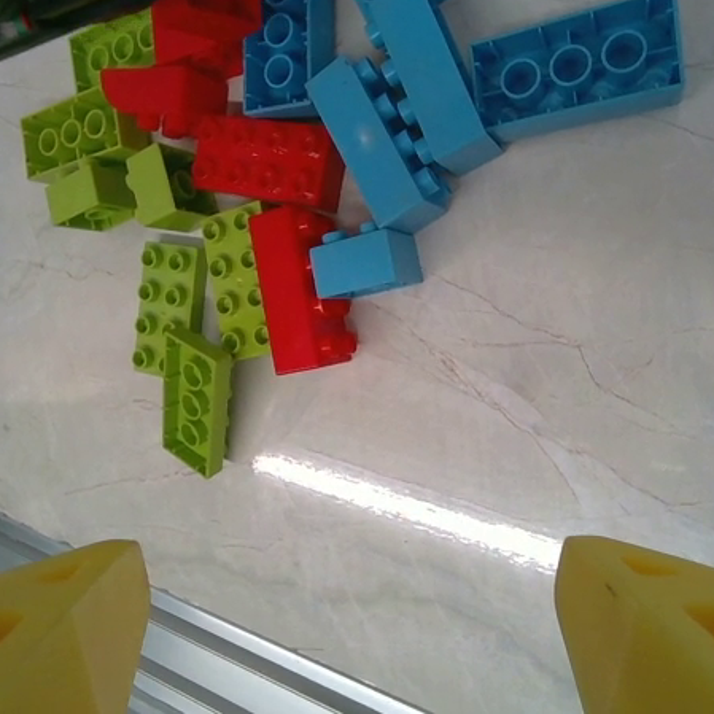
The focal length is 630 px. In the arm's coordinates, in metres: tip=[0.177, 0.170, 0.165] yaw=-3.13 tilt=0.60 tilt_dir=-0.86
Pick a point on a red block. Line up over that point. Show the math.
Red block: at (309, 336)
Spot straight below the gripper: (518, 421)
Offset right in the image ~ -0.073 m
Offset up in the image ~ 0.033 m
Image right, in the arm's axes = (cos(yaw), sin(yaw)) = (cos(-3.13), sin(-3.13)) = (-1.000, -0.012)
Image up, in the arm's axes = (-sin(yaw), cos(yaw)) = (0.012, -1.000)
Move = offset right * image right + offset up * image up = -0.073 * (-1.000, -0.012) + 0.033 * (0.012, -1.000) = (0.073, -0.032) m
New position = tip + move = (0.177, 0.170) + (0.073, -0.032) = (0.250, 0.138) m
Distance to move = sqrt(0.073**2 + (-0.032)**2) = 0.080 m
Lined up before moving (within 0.02 m)? 0.080 >= 0.02, so no
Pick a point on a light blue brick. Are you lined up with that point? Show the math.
Light blue brick: at (606, 62)
Spot straight below the gripper: (518, 421)
Offset right in the image ~ 0.033 m
Offset up in the image ~ 0.119 m
Image right, in the arm's axes = (cos(yaw), sin(yaw)) = (cos(-3.13), sin(-3.13)) = (-1.000, -0.012)
Image up, in the arm's axes = (-sin(yaw), cos(yaw)) = (0.012, -1.000)
Move = offset right * image right + offset up * image up = 0.033 * (-1.000, -0.012) + 0.119 * (0.012, -1.000) = (-0.032, -0.119) m
New position = tip + move = (0.177, 0.170) + (-0.032, -0.119) = (0.145, 0.051) m
Distance to move = sqrt((-0.032)**2 + (-0.119)**2) = 0.123 m
Lined up (within 0.02 m)? 0.123 >= 0.02, so no
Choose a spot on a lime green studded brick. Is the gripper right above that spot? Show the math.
Lime green studded brick: at (172, 291)
Spot straight below the gripper: (518, 421)
Offset right in the image ~ -0.154 m
Offset up in the image ~ 0.054 m
Image right, in the arm's axes = (cos(yaw), sin(yaw)) = (cos(-3.13), sin(-3.13)) = (-1.000, -0.012)
Image up, in the arm's axes = (-sin(yaw), cos(yaw)) = (0.012, -1.000)
Move = offset right * image right + offset up * image up = -0.154 * (-1.000, -0.012) + 0.054 * (0.012, -1.000) = (0.155, -0.052) m
New position = tip + move = (0.177, 0.170) + (0.155, -0.052) = (0.332, 0.118) m
Distance to move = sqrt(0.155**2 + (-0.052)**2) = 0.163 m
Lined up (within 0.02 m)? 0.163 >= 0.02, so no
